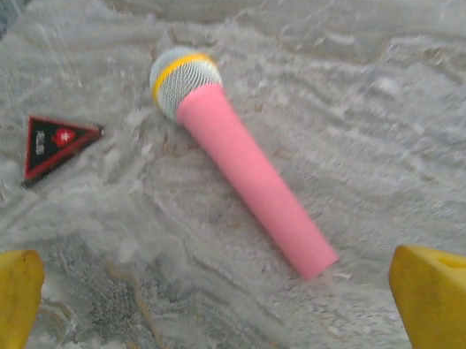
How close are the fingertips to the pink microphone located at (232, 172), distance-wise in meters? Return JSON.
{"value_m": 0.121}
How far is it from the fingertips to the red-and-black triangle located at (55, 144) in meters? Return JSON.
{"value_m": 0.196}
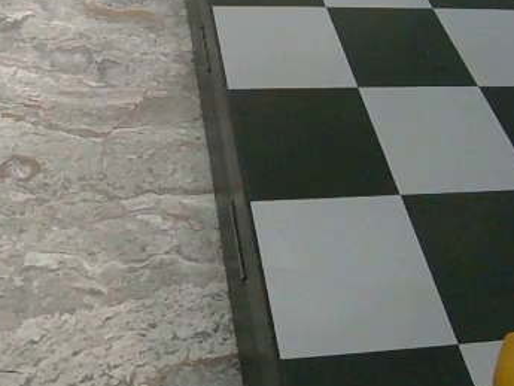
How close are the fingertips to the chessboard located at (441, 87), distance-wise in meters? Return JSON.
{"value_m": 0.125}
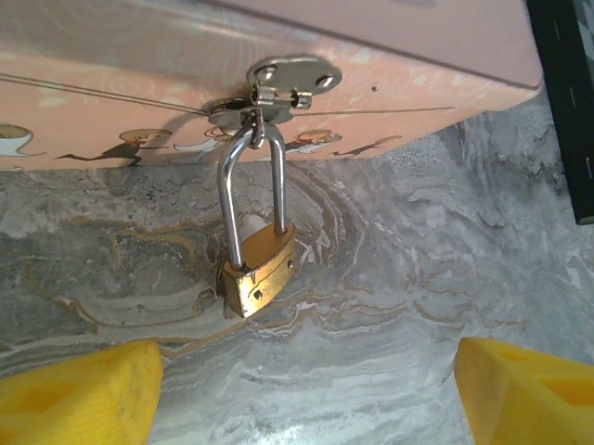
How close are the fingertips to the small brass padlock located at (257, 269), distance-wise in meters? Return JSON.
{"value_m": 0.038}
